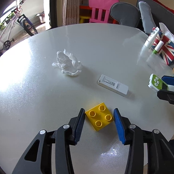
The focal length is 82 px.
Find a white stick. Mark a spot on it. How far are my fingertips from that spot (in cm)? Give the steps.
Where the fingertips would meet: at (99, 112), depth ≈ 13.1 cm
White stick: at (112, 85), depth ≈ 14.7 cm
Ahead = object depth − fingertip depth = 14.7 − 13.1 = 1.6 cm
Right of the fingertips ≈ 2.5 cm
Down from the fingertips ≈ -4.4 cm
Total distance = √(ahead² + right² + down²) = √(1.6² + 2.5² + (-4.4)²) = 5.3 cm
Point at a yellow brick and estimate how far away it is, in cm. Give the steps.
Pixel: (99, 117)
Opposite edges: (90, 122), (109, 110)
Size in pixels = √((109 − 90)² + (122 − 110)²) = 22 px
Actual size ≈ 3.2 cm
Distance from the camera = focal length × actual size ÷ size in pixels = 82 × 3.2 ÷ 22 = 11.9 cm
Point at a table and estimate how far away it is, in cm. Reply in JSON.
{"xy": [111, 44], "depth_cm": 22.4}
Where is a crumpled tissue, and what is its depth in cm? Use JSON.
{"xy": [67, 64], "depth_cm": 13.3}
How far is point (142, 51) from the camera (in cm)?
24.3
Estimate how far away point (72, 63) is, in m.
0.139
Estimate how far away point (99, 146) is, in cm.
10.7
